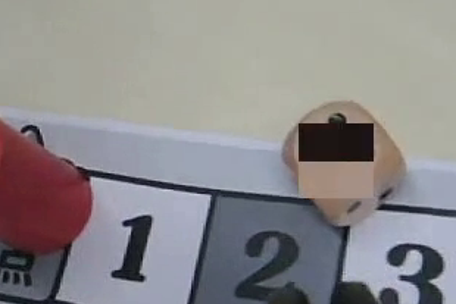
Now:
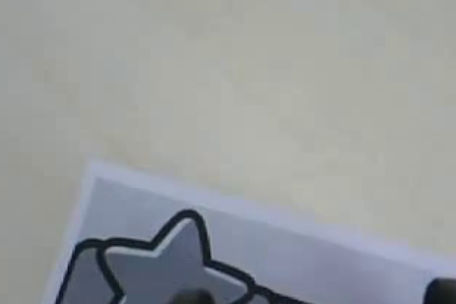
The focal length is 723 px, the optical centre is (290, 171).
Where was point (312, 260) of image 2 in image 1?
[111, 145]
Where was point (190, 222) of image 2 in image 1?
[31, 132]
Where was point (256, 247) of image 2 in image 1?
[75, 142]
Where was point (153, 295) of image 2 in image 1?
hidden
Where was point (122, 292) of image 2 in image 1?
out of view
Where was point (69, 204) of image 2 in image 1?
out of view
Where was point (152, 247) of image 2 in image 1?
hidden
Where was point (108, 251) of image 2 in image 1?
out of view
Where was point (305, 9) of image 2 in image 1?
out of view
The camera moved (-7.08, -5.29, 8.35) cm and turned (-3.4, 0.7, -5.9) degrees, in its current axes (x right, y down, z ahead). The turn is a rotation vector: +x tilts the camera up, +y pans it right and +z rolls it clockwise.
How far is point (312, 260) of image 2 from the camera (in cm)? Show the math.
In image 1: (111, 145)
Lens distortion: small
Without the rotation = (111, 145) rotated by (3.4, -0.7, 5.9) degrees = (107, 83)
Shift in x = 107 - 312 = -205 px
Pixels from centre = 107 - 290 = -183 px
Depth = (focal length · move right - pixels from centre · move ahead) / shift = (723 · (-7.08) - (-183) · 8.35) / (-205) = (-5118.84 - (-1528.05)) / (-205) = -3590.79 / (-205) = 17.5 cm
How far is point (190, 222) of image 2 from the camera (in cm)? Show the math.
In image 1: (31, 132)
Lens distortion: small
Without the rotation = (31, 132) rotated by (3.4, -0.7, 5.9) degrees = (27, 61)
Shift in x = 27 - 190 = -163 px
Pixels from centre = 27 - 290 = -263 px
Depth = (focal length · move right - pixels from centre · move ahead) / shift = (723 · (-7.08) - (-263) · 8.35) / (-163) = (-5118.84 - (-2196.05)) / (-163) = -2922.79 / (-163) = 17.9 cm
